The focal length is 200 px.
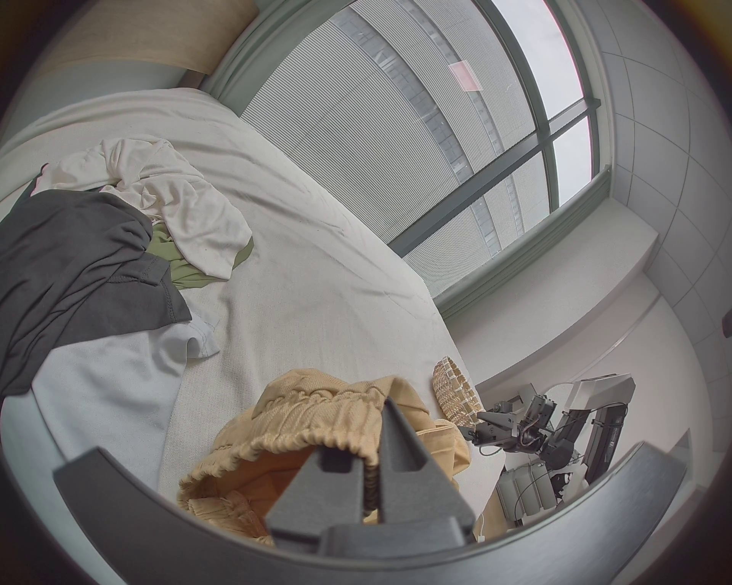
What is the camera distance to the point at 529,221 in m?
1.449

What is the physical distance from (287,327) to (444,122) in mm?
1434

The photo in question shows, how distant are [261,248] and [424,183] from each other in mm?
1274

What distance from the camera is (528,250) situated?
1.549 m

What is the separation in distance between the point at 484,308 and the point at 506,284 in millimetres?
347

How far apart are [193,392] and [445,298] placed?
1906 mm

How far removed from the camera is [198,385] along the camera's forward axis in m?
0.151

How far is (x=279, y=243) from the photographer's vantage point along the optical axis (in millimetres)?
390

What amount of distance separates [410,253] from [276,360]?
140.9 centimetres

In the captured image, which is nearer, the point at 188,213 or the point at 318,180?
the point at 188,213

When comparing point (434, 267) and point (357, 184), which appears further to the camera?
point (434, 267)

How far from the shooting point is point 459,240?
4.903 ft

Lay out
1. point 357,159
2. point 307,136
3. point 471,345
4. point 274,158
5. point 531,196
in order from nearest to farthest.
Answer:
point 274,158 → point 307,136 → point 357,159 → point 531,196 → point 471,345

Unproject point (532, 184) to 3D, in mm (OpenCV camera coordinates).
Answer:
(1409, -907, 1212)

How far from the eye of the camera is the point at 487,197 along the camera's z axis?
49.29 inches

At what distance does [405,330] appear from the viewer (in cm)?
65.8

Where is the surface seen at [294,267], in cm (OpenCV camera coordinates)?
(-14.4, -5.2, 39.1)

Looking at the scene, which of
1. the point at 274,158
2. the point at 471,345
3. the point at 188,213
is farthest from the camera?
the point at 471,345

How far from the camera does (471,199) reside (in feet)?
4.041

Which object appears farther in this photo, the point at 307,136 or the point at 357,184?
the point at 357,184

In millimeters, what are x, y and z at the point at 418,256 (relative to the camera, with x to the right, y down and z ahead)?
(435, -295, 1544)

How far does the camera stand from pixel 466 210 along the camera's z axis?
1.312 m

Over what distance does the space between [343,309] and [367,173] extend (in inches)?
40.65
